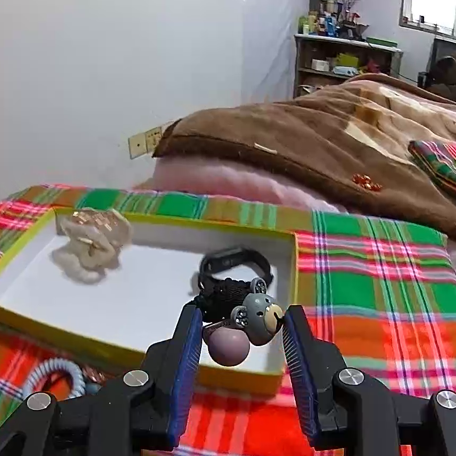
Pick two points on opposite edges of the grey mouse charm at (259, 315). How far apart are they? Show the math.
Physical size ~ 1.7 cm
Edge pixels: (245, 332), (273, 299)
Apparent size = sqrt((273 - 245)**2 + (332 - 299)**2) = 43 px
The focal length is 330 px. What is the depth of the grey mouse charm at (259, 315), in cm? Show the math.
Distance from the camera = focal length * physical size / apparent size = 330 * 1.7 / 43 = 13.0 cm
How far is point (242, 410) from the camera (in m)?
0.194
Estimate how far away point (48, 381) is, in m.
0.197
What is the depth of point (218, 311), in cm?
12.6
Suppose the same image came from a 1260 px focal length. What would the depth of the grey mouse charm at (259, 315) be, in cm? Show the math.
Distance from the camera = focal length * physical size / apparent size = 1260 * 1.7 / 43 = 49.8 cm
